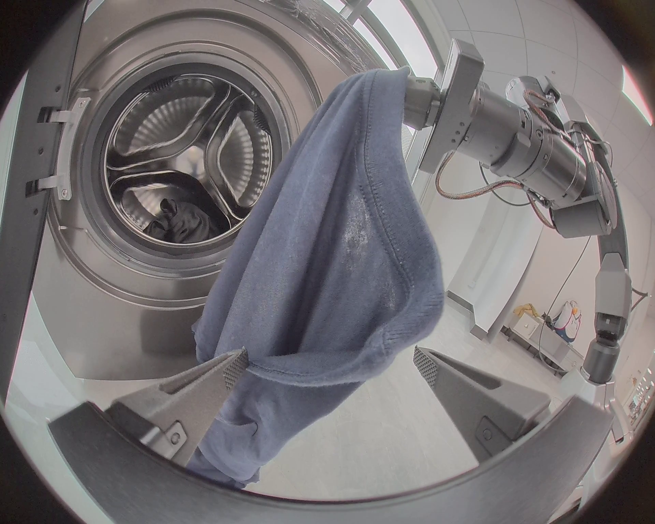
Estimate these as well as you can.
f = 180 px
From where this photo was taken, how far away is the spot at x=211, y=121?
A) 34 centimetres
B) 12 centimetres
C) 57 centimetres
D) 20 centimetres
A
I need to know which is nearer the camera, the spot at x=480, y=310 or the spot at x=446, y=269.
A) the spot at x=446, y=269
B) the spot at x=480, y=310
B
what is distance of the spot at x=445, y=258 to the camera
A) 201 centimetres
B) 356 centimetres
A
